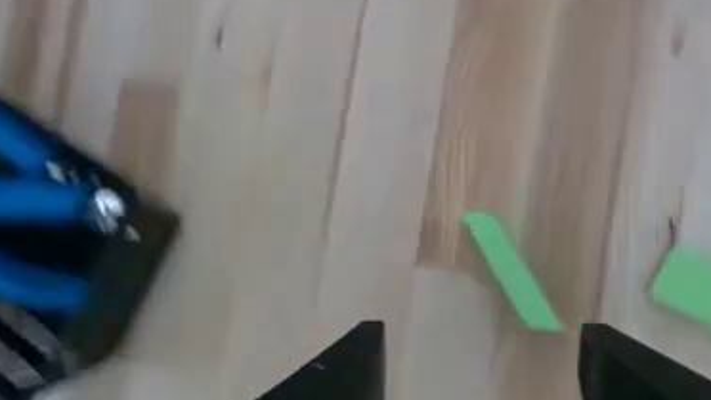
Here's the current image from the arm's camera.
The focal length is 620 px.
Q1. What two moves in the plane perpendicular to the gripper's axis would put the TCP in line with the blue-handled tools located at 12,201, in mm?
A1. Left 196 mm, then down 25 mm

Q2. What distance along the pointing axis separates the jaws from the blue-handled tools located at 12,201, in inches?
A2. 7 in

